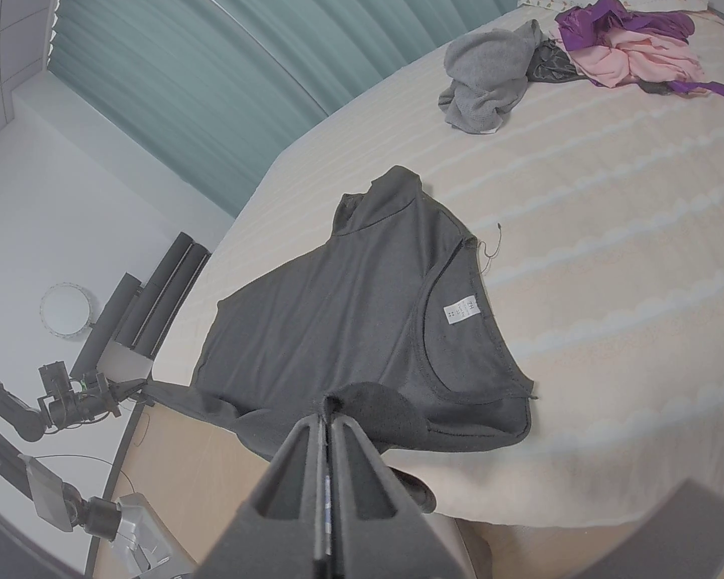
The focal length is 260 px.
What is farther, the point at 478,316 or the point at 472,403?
the point at 478,316

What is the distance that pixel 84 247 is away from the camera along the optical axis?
1459 mm

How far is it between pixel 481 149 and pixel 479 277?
23.2 centimetres

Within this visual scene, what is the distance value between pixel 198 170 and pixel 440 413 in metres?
2.801

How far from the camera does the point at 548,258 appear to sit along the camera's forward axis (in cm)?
22.2

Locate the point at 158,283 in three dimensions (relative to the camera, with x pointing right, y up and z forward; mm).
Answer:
(-1758, 47, 1830)

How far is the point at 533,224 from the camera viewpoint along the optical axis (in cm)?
24.8

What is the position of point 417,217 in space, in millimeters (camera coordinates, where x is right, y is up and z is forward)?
(74, 94, 337)

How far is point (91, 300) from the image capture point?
4.927ft

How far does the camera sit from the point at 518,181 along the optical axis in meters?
0.286

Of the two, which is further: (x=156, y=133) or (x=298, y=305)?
(x=156, y=133)

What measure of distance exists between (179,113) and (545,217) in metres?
2.546

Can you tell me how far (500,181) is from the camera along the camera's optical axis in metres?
0.304

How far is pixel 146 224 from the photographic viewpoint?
189.5cm

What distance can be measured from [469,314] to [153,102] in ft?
8.841

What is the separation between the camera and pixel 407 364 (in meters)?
0.245

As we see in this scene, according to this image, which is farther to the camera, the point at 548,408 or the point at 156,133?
the point at 156,133

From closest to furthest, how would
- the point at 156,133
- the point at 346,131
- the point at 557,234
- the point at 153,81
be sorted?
1. the point at 557,234
2. the point at 346,131
3. the point at 153,81
4. the point at 156,133

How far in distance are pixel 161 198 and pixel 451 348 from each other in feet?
9.079

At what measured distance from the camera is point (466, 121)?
0.374 m

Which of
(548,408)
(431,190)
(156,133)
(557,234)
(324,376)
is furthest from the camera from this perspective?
(156,133)

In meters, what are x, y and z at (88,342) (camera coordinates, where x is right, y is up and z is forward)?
(-2.155, -0.450, 1.358)

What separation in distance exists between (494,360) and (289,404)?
0.236 meters
